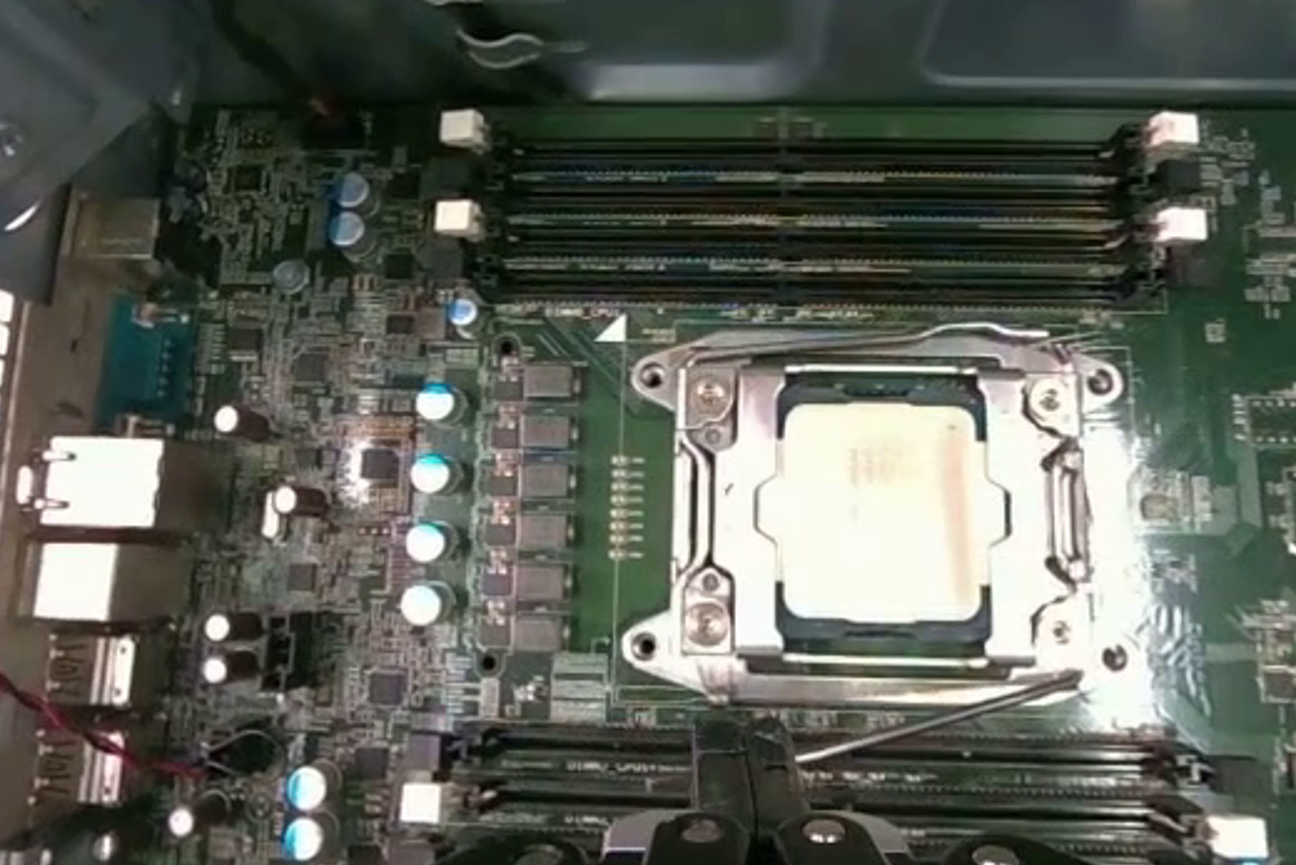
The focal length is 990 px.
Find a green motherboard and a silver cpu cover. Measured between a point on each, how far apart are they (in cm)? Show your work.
Green motherboard: pixel (1279, 464), depth ≈ 20.2 cm
Silver cpu cover: pixel (881, 487), depth ≈ 19.7 cm
Gap in the image plane ≈ 8.4 cm
Depth gap = 20.2 - 19.7 = 0.5 cm
Distance = √(gap in the image plane² + depth gap²) = √(8.4² + 0.5²) = 8.4 cm
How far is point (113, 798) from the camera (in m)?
0.185
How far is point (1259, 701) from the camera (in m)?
0.194
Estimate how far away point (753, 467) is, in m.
0.201
